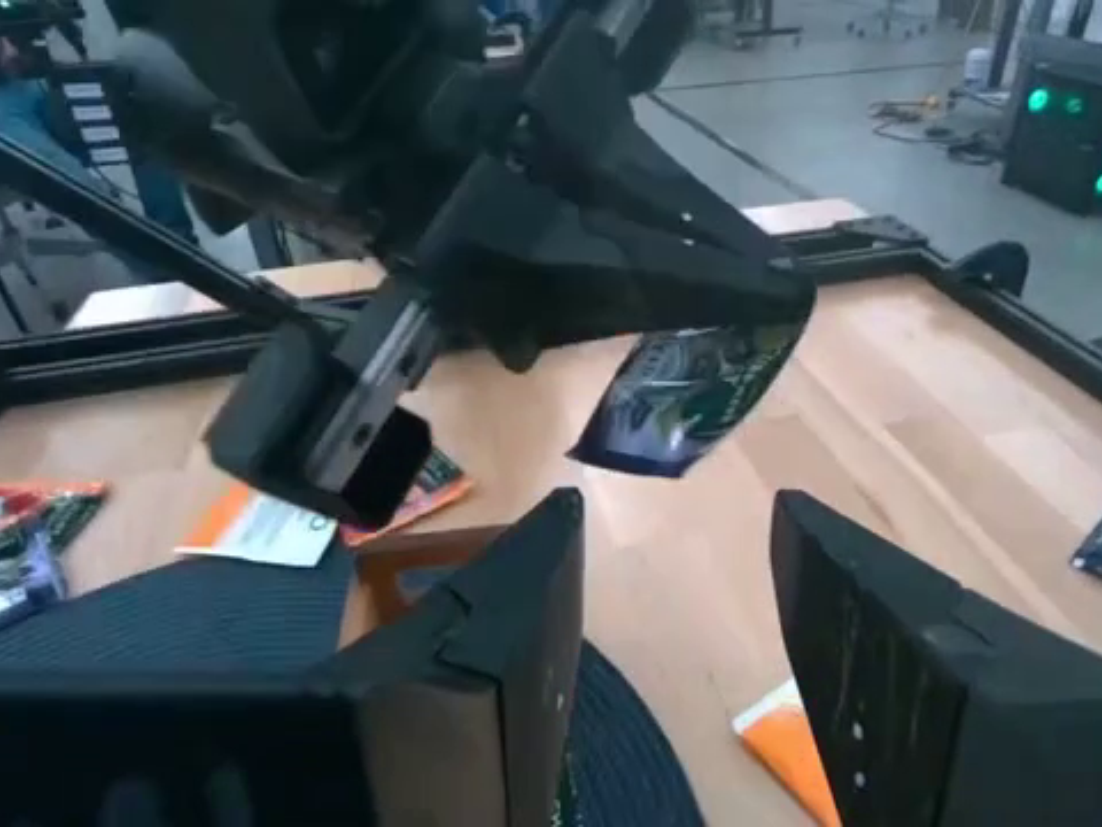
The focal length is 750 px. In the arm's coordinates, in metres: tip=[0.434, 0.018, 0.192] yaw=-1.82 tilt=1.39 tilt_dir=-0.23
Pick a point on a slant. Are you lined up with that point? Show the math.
Slant: pixel (671, 414)
Going straight down, the gripper lands: below the image
Error right in the image ≈ 0.002 m
Error up in the image ≈ 0.058 m
Image right, in the arm's axes = (cos(yaw), sin(yaw)) = (cos(-1.82), sin(-1.82)) = (-0.247, -0.969)
Image up, in the arm's axes = (-sin(yaw), cos(yaw)) = (0.969, -0.247)
Move = error right · image right + error up · image up = 0.002 · (-0.247, -0.969) + 0.058 · (0.969, -0.247) = (0.056, -0.016) m
Goal = tip + move = (0.434, 0.018) + (0.056, -0.016) = (0.490, 0.002) m
Length of the move = √(0.056² + (-0.016)²) = 0.058 m
Lined up (within 0.02 m)? 0.058 ≥ 0.02, so no
